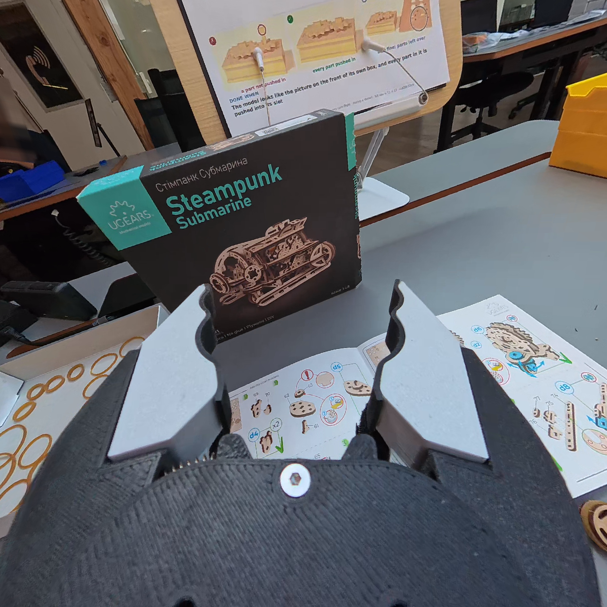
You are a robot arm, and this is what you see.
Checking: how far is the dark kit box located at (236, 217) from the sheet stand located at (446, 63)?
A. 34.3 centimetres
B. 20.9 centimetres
A. 34.3 centimetres

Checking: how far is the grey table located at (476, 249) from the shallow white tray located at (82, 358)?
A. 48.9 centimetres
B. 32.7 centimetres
A. 48.9 centimetres

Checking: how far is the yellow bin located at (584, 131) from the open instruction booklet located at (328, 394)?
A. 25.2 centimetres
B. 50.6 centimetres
B. 50.6 centimetres

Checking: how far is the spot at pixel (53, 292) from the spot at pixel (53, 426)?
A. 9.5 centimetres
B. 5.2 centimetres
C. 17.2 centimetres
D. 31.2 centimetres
C. 17.2 centimetres

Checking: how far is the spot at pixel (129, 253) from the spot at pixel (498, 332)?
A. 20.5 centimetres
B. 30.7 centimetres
B. 30.7 centimetres

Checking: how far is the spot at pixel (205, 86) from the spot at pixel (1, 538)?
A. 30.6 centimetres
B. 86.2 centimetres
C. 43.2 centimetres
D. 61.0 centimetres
C. 43.2 centimetres

